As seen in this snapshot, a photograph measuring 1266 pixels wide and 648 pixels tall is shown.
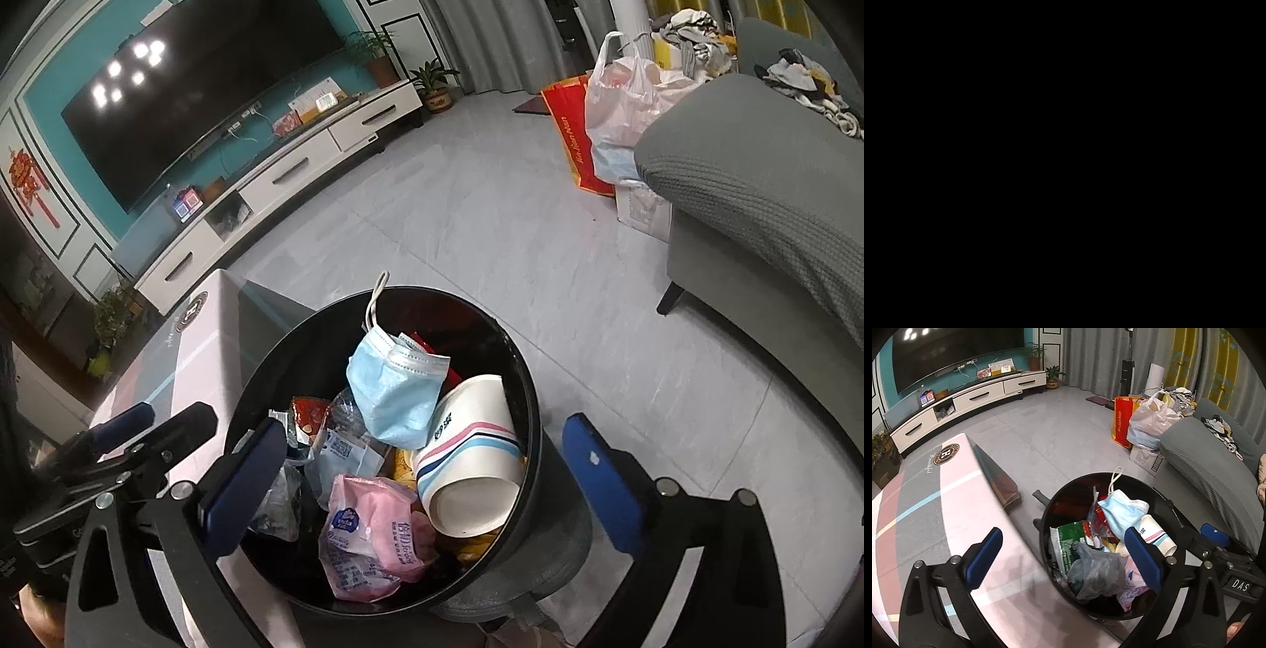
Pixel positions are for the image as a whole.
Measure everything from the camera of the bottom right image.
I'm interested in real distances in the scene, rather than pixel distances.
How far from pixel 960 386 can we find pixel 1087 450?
1.620m

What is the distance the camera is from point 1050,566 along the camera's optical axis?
151mm

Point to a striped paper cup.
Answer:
[1155, 537]

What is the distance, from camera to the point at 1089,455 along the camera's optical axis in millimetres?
948

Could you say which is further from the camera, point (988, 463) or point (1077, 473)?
point (1077, 473)

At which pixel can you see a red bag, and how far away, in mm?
[1122,426], 933 mm

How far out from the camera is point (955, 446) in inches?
12.20

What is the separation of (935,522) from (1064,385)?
264.3cm

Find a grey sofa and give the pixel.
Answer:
(1217, 475)

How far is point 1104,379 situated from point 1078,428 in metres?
1.164

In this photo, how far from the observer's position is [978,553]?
74 mm

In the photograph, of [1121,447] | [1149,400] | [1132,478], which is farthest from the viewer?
[1121,447]

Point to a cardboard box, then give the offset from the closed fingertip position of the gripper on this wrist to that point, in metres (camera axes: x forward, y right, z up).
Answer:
[1145,459], offset (0.690, 0.506, 0.203)

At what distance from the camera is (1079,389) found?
6.628ft

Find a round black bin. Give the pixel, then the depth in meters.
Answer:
(1044,525), 0.181 meters

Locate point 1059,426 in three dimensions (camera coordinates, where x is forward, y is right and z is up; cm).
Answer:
(118.3, -3.1, 48.9)

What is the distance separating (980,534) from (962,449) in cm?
23.5

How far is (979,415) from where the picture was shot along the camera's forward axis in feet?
4.561

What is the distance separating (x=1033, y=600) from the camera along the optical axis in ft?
0.434

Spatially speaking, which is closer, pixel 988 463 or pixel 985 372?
pixel 988 463

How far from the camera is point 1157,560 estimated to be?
0.065 meters

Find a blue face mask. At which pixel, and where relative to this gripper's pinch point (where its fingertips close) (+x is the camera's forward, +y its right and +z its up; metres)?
(1120, 512), offset (0.073, 0.083, -0.004)

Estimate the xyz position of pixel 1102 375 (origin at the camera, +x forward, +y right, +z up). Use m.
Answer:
(1.610, 0.541, 1.509)
